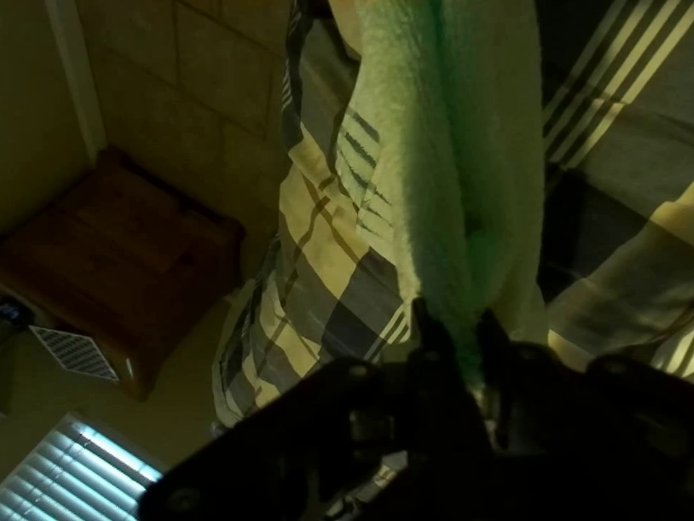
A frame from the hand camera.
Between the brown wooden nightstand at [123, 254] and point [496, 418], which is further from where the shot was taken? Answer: brown wooden nightstand at [123, 254]
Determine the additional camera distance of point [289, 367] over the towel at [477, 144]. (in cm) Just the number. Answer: 75
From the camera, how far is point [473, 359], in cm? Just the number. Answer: 15
